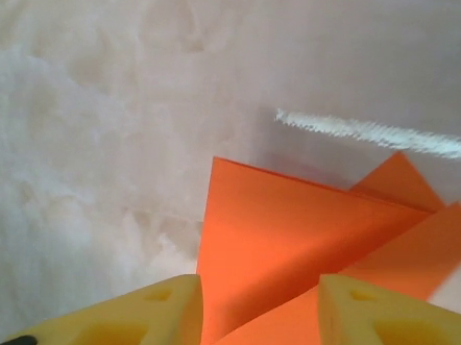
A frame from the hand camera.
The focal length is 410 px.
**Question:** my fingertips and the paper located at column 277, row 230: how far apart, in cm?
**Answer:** 4.1 cm

